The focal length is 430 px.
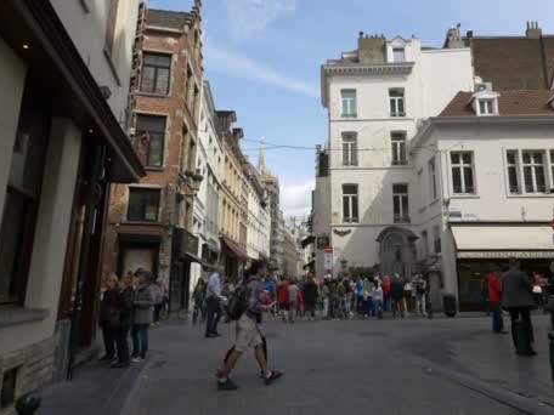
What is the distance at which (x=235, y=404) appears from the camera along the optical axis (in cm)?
498

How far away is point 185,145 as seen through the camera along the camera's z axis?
70.5ft

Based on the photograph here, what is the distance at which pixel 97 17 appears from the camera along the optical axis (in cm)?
715

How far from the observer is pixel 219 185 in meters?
30.2

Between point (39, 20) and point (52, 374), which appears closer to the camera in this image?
point (39, 20)

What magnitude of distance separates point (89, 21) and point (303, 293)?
13.6 meters

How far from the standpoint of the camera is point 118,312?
24.1 ft

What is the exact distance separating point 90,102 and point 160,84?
51.4 feet

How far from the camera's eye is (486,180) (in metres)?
21.2

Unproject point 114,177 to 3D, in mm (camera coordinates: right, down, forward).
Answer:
(-3572, -659, 9781)

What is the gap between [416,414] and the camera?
4.39 m

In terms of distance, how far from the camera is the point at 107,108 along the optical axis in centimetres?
656

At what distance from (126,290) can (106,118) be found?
9.59ft

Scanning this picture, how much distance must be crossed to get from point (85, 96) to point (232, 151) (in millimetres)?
28234

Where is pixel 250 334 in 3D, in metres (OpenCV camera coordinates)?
(-0.34, 1.69, 5.78)

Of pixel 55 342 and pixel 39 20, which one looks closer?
pixel 39 20

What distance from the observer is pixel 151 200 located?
19.4 meters

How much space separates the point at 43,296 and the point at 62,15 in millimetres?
3618

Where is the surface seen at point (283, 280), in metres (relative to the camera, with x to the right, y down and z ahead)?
(0.30, 3.03, 17.77)

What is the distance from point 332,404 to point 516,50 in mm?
39156

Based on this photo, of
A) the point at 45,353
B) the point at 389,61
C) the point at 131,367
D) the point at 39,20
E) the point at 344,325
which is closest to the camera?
the point at 39,20

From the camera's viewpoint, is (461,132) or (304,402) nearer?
(304,402)

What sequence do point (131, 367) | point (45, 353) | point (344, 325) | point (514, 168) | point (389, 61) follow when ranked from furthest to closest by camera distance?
1. point (389, 61)
2. point (514, 168)
3. point (344, 325)
4. point (131, 367)
5. point (45, 353)
